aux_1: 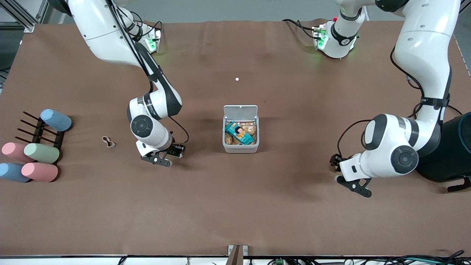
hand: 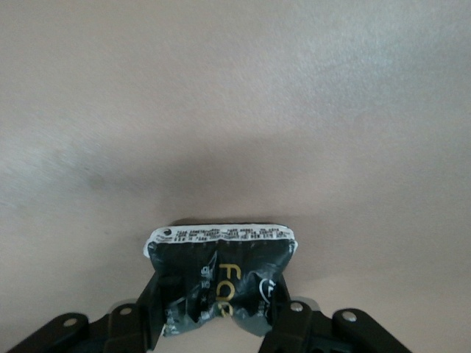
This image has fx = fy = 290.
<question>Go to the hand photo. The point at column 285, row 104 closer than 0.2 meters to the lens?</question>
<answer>yes</answer>
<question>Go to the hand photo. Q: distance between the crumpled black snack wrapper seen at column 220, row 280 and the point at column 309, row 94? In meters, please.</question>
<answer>0.104</answer>
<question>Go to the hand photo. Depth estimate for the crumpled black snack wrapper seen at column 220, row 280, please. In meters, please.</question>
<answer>0.136</answer>
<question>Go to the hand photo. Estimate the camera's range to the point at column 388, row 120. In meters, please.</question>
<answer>0.150</answer>
